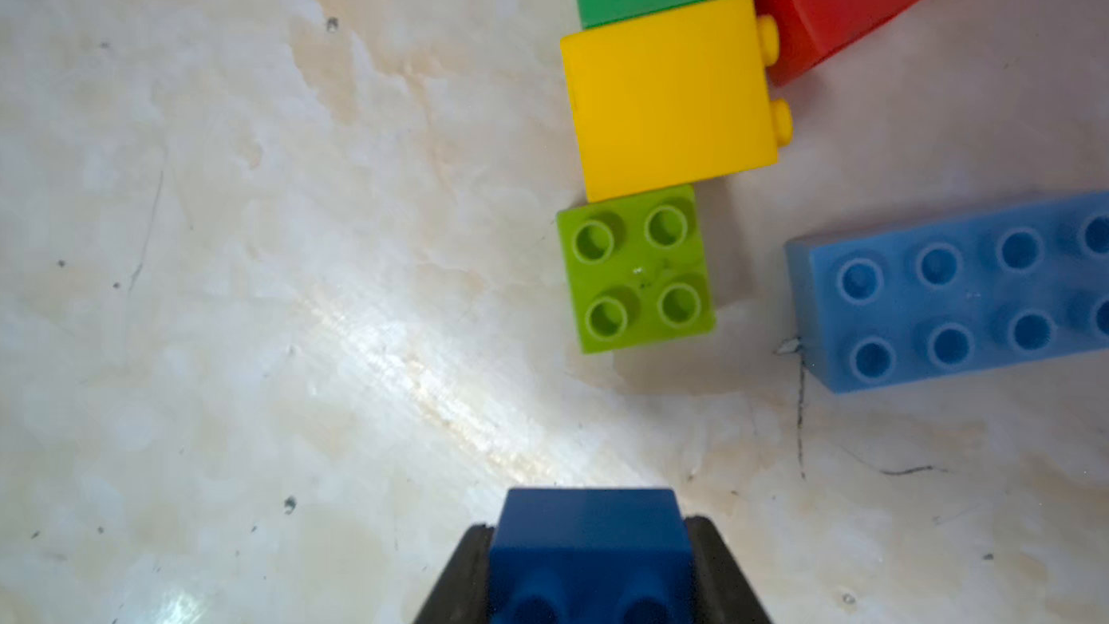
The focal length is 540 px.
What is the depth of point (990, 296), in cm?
11.7
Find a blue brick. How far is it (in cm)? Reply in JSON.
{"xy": [964, 294], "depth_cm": 11.7}
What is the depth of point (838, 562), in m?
0.142
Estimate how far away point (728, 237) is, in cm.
13.9
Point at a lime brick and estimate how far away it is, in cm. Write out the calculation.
Pixel: (635, 258)
Edges: (568, 283), (704, 257)
Size in pixels = sqrt((704 - 568)^2 + (283 - 257)^2) = 138 px
Physical size: about 3.1 cm
Distance = focal length * physical size / size in pixels = 540 * 3.1 / 138 = 12.1 cm
